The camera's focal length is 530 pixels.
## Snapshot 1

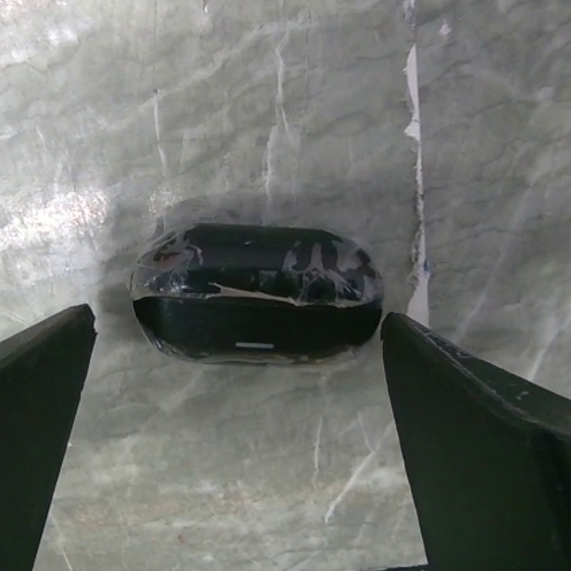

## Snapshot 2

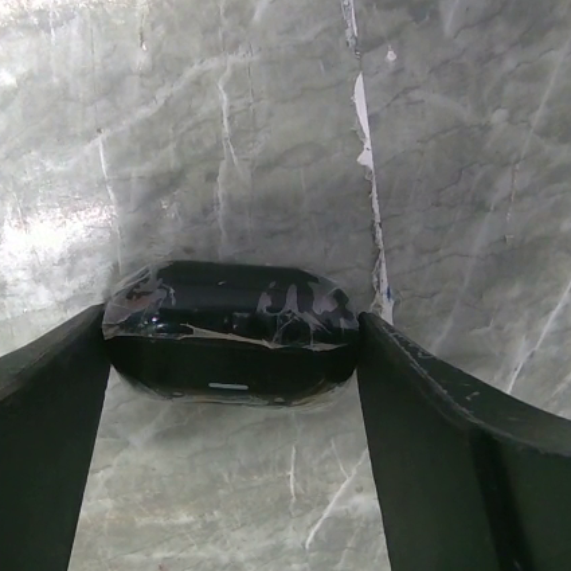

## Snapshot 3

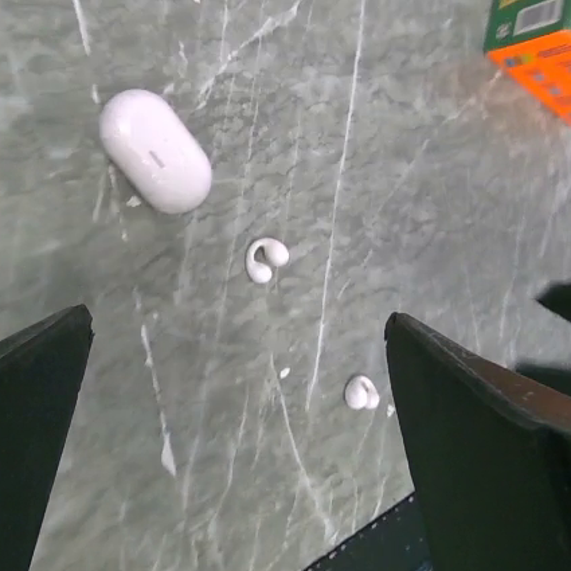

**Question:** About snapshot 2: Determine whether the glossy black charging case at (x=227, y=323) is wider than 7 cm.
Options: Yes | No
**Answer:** No

